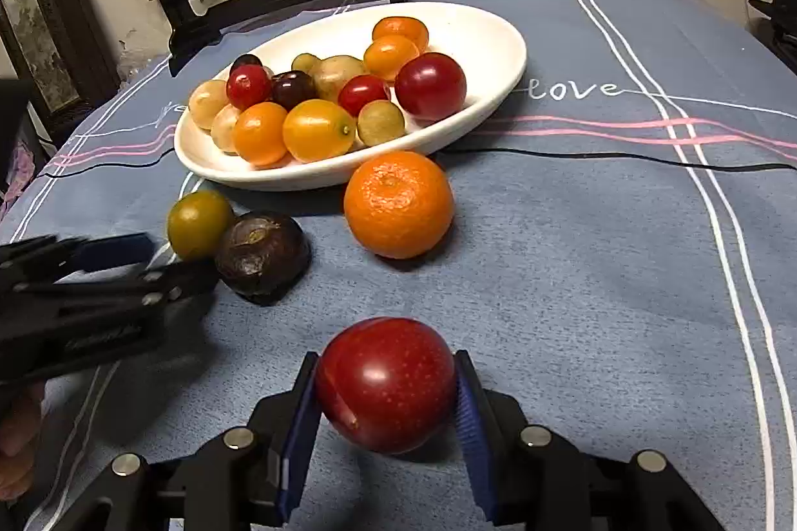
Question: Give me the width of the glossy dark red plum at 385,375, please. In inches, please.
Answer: 1.4 inches

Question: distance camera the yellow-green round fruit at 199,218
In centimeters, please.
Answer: 18.1 centimeters

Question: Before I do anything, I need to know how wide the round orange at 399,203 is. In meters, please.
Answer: 0.044 meters

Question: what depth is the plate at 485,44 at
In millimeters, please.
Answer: 256 millimeters

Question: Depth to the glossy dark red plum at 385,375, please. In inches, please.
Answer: 3.6 inches

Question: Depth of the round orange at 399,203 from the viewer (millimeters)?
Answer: 151 millimeters

